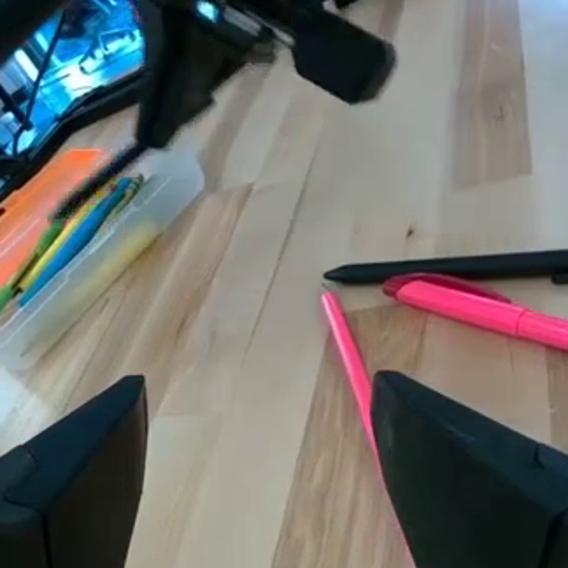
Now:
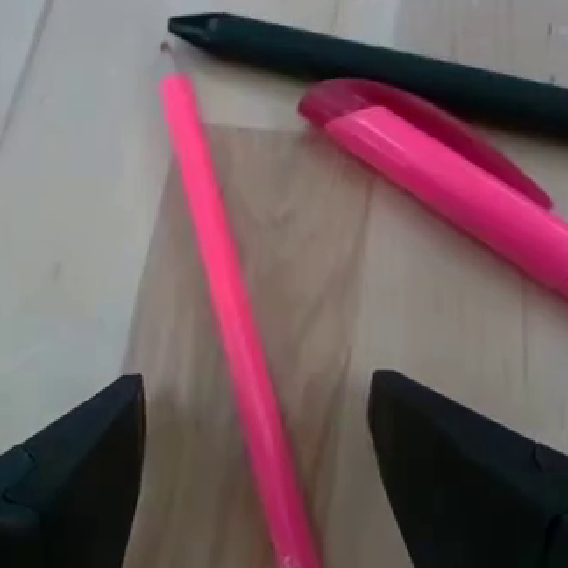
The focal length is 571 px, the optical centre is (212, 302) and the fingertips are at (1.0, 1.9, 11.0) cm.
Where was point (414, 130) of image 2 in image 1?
[433, 286]
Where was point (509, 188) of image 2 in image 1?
[487, 298]
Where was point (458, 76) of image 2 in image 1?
[467, 262]
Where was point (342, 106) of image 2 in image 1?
[400, 284]
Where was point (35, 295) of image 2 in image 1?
[267, 399]
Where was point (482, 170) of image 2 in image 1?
[468, 293]
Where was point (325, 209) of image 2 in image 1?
[403, 332]
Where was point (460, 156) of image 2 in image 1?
[456, 291]
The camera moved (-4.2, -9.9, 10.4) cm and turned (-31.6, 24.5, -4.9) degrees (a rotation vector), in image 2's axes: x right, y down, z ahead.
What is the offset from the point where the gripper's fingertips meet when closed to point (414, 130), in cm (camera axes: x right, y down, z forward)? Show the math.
Match in image 1: (433, 286)
Lens distortion: small
Without the rotation = (433, 286) rotated by (31.6, -24.5, 4.9) degrees = (204, -49)
Shift in x = 204 - 414 = -210 px
Pixels from centre = 204 - 212 = -8 px
Depth = (focal length * move right - pixels from centre * move ahead) / shift = (571 * (-4.2) - (-8) * 10.4) / (-210) = (-2398.2 - (-83.2)) / (-210) = -2315 / (-210) = 11.0 cm
Right of the camera = (x - centre x) * depth / focal length = (414 - 212) * 11.0 / 571 = 3.9 cm
Down from the camera = (y - centre y) * depth / focal length = (130 - 302) * 11.0 / 571 = -3.3 cm
From the fingertips = (right, down, depth) - fingertips = (3.9, -3.3, 11.0) - (1.0, 1.9, 11.0) = (2.9, -5.2, 0.0) cm
If I closed now, would that point be between the fingertips? no
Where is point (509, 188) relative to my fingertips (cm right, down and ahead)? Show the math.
Match in image 1: (487, 298)
Lens distortion: small
Without the rotation = (487, 298) rotated by (31.6, -24.5, 4.9) degrees = (253, -22)
Shift in x = 253 - 509 = -256 px
Pixels from centre = 253 - 212 = 41 px
Depth = (focal length * move right - pixels from centre * move ahead) / shift = (571 * (-4.2) - 41 * 10.4) / (-256) = (-2398.2 - 426.4) / (-256) = -2824.6 / (-256) = 11.0 cm
Right of the camera = (x - centre x) * depth / focal length = (509 - 212) * 11.0 / 571 = 5.7 cm
Down from the camera = (y - centre y) * depth / focal length = (188 - 302) * 11.0 / 571 = -2.2 cm
From the fingertips = (right, down, depth) - fingertips = (5.7, -2.2, 11.0) - (1.0, 1.9, 11.0) = (4.7, -4.1, 0.0) cm
If I closed now, would that point be between the fingertips? no
